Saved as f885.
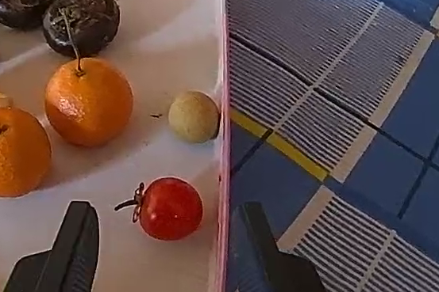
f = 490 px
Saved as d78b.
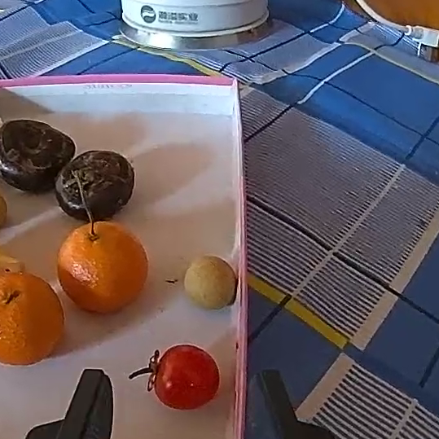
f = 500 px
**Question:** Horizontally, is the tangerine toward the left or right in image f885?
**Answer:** Left

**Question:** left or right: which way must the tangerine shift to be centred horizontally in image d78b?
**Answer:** Right

